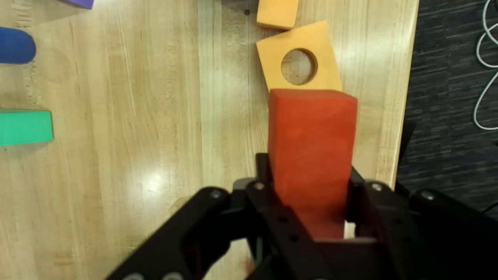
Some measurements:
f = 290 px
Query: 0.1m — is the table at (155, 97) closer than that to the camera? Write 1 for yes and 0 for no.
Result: 0
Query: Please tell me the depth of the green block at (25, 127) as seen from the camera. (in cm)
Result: Around 33.0cm.
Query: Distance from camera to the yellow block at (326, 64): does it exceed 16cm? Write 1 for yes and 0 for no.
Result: 1
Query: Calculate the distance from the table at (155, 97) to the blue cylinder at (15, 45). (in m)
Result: About 0.150m, straight-line.
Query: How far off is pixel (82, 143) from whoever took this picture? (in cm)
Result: It's roughly 35.4cm from the lens.
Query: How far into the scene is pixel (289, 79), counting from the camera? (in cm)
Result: It's about 32.4cm away.
